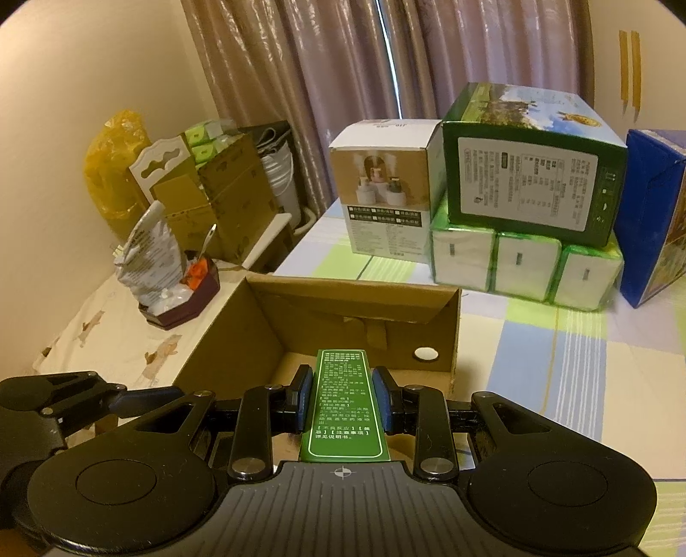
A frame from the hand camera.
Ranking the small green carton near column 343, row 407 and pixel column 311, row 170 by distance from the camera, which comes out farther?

pixel column 311, row 170

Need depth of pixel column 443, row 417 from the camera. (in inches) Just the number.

3.0

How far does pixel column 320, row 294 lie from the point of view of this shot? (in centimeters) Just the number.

29.9

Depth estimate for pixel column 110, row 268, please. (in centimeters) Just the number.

132.2

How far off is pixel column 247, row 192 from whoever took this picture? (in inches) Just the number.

46.8

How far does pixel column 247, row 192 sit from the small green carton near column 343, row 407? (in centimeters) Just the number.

123.2

